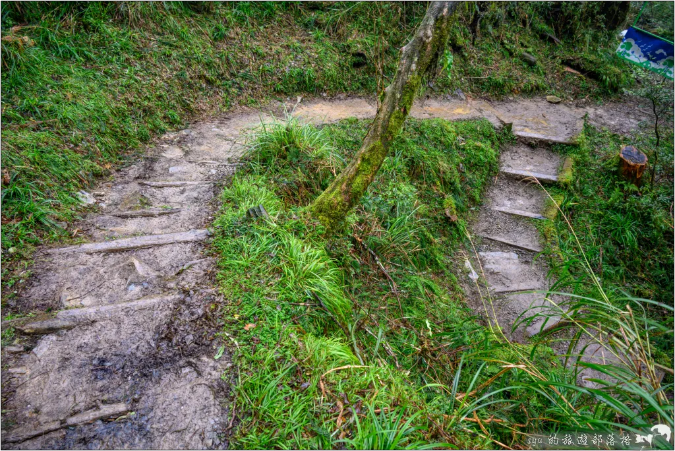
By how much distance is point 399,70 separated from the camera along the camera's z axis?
3.20 m

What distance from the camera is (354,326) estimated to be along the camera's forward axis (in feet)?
8.95

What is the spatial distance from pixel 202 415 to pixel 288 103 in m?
4.77

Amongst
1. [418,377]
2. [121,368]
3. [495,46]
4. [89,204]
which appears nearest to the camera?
[121,368]

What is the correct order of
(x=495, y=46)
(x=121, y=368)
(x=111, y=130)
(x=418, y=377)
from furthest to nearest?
(x=495, y=46), (x=111, y=130), (x=418, y=377), (x=121, y=368)

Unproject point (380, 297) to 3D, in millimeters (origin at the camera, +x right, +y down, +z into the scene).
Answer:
(381, 646, 3391)

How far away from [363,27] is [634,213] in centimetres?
505

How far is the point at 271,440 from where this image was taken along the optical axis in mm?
1882

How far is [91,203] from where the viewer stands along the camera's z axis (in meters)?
3.32

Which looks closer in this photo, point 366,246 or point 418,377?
point 418,377

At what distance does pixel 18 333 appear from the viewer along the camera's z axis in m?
2.13

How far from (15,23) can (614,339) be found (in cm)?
634

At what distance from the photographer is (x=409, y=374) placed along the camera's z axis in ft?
8.66

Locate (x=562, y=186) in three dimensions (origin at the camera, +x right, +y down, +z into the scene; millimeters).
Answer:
(3162, -551, 5320)

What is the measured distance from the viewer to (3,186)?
2928 mm

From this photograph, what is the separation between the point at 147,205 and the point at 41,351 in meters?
1.57

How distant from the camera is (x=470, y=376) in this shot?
277 cm

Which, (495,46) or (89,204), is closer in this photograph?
(89,204)

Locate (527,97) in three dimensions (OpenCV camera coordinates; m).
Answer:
(3.64, -2.44, 7.25)

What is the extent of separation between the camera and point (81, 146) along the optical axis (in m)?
3.71

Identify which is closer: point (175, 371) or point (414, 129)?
point (175, 371)

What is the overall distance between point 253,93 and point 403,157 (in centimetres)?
245

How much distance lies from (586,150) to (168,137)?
19.4 ft
